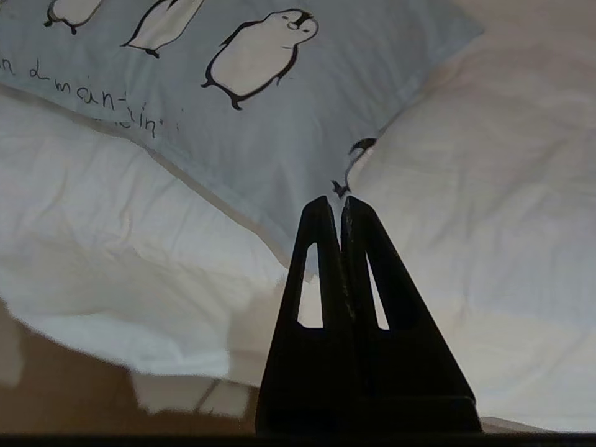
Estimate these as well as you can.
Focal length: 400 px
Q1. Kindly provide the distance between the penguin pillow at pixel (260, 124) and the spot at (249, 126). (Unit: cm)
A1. 0.9 centimetres

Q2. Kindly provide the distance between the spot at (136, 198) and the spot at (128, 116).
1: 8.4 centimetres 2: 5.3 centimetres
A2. 1

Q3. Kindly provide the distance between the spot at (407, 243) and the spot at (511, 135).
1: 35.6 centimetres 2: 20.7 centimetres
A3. 2

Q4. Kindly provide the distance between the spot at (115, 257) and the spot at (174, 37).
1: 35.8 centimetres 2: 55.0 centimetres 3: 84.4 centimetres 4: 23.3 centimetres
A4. 4

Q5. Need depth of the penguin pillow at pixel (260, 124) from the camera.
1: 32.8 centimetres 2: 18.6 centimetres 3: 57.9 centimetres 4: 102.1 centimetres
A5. 1

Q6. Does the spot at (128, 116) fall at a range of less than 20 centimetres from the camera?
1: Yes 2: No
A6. 2

